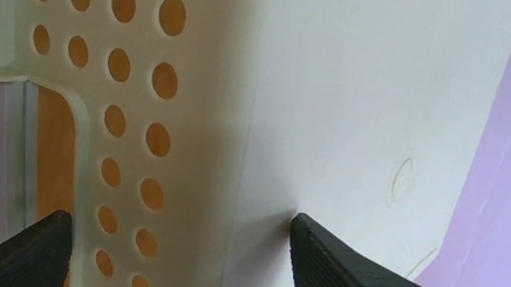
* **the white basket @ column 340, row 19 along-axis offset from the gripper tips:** 21 millimeters
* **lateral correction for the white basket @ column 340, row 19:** 40 millimeters to the right
